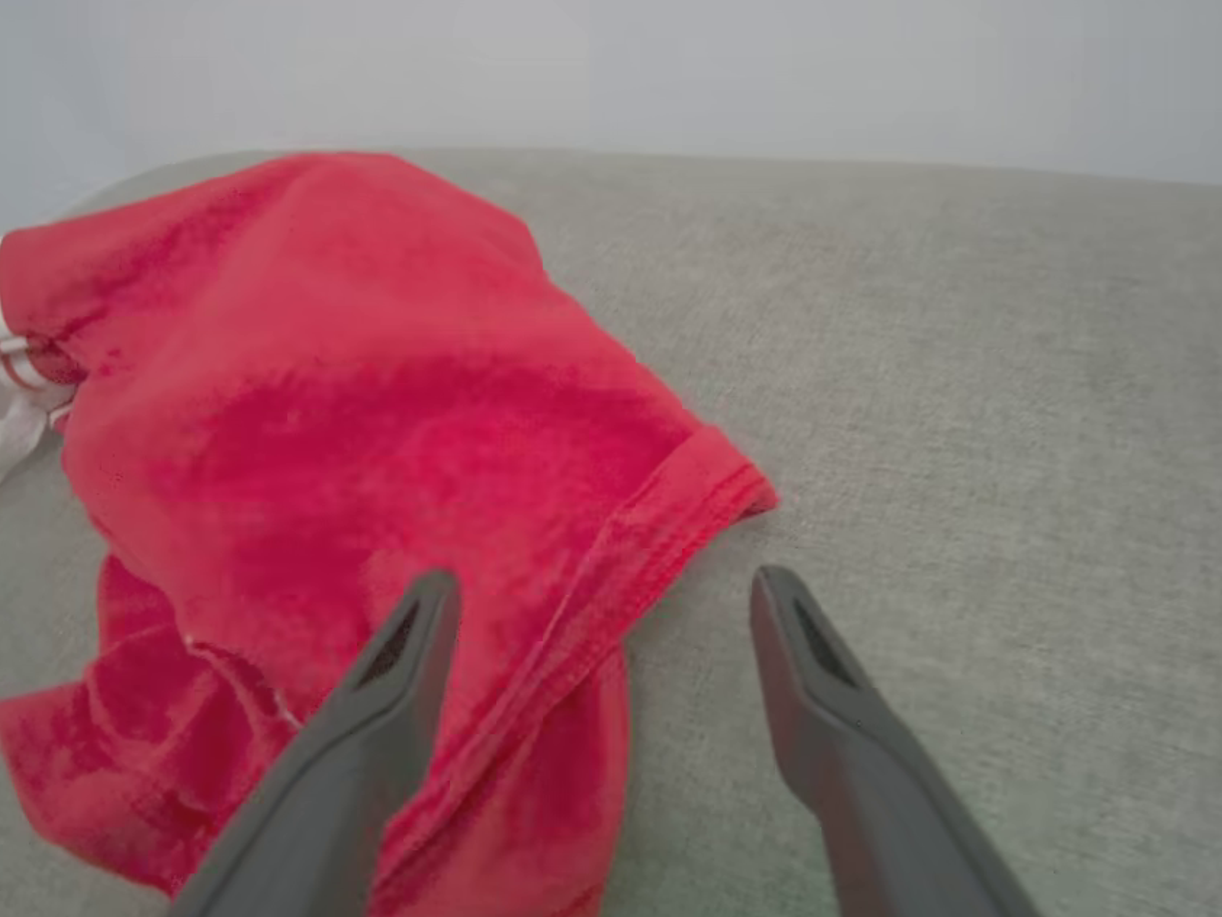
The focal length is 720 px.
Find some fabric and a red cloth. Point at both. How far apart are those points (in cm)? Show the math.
Fabric: at (1115, 404), depth ≈ 20.5 cm
Red cloth: at (218, 312), depth ≈ 17.7 cm
Difference in the image plane ≈ 24.3 cm
Depth difference = 20.5 - 17.7 = 2.8 cm
Distance = sqrt(difference in the image plane^2 + depth difference^2) = sqrt(24.3^2 + 2.8^2) = 24.5 cm
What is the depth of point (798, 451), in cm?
21.0
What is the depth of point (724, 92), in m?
0.502
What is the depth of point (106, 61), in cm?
71.3
